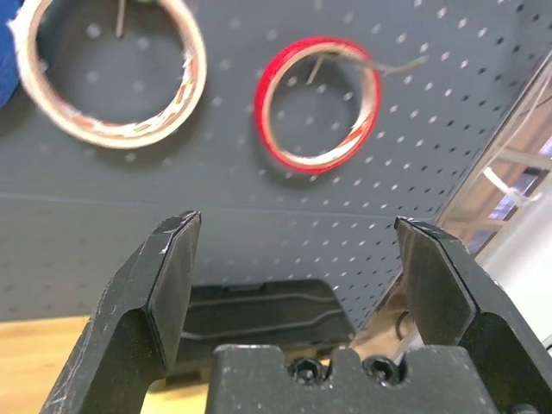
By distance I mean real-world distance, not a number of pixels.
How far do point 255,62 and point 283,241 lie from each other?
17.0cm

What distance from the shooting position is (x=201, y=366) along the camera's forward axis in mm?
263

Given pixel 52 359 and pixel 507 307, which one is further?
pixel 52 359

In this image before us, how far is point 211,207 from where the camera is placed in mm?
282

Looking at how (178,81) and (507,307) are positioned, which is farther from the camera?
(178,81)

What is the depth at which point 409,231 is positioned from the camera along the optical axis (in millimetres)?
115

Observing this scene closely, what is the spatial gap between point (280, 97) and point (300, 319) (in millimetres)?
204

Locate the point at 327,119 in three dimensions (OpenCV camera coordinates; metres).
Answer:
(0.046, -0.068, 0.277)

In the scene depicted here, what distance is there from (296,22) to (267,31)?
0.067 feet

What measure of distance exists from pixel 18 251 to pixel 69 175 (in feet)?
0.24

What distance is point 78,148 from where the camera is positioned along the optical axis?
0.22 meters

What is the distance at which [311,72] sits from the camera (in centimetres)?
24.9

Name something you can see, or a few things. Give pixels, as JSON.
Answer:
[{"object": "thin red tape ring", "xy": [318, 104]}]

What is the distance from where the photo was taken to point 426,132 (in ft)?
1.06

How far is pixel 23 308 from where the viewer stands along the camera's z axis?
273 mm

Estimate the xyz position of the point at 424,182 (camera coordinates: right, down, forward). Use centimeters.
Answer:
(16.4, -2.3, 36.4)

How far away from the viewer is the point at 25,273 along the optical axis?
0.842ft

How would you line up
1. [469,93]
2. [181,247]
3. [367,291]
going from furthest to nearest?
[367,291] → [469,93] → [181,247]
